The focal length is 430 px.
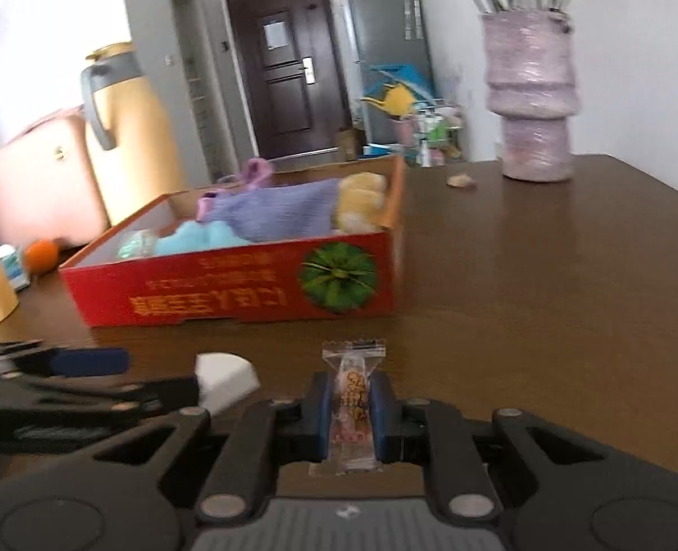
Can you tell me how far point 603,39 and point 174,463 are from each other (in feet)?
2.700

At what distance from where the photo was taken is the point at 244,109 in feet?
14.934

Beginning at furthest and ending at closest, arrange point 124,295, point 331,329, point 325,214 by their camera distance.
point 325,214 → point 124,295 → point 331,329

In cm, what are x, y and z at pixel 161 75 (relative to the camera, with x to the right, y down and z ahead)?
(-136.7, -153.4, 277.5)

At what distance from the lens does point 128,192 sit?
553mm

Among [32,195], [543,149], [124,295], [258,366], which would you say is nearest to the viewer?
[258,366]

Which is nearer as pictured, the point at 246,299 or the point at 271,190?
the point at 246,299

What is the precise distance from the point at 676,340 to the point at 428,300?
19.4cm

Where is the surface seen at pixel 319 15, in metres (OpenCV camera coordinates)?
(-0.230, -2.889, 4.049)

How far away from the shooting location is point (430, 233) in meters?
0.438

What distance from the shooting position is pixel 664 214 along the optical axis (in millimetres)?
380

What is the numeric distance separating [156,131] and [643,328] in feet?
2.044

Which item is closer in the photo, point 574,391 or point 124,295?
point 574,391

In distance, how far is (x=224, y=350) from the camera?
31.5 centimetres

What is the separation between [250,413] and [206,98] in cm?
431.4

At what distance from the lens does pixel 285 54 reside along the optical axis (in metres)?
4.292

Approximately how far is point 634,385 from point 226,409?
10.01 inches

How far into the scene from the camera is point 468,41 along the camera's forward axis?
1586 mm

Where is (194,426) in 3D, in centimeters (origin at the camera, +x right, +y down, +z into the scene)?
(-3.3, 3.4, 8.7)

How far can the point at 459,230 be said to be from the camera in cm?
43.2

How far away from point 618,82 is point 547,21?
0.257 meters

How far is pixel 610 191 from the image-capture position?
0.463 m

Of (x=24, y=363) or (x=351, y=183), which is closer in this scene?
(x=24, y=363)
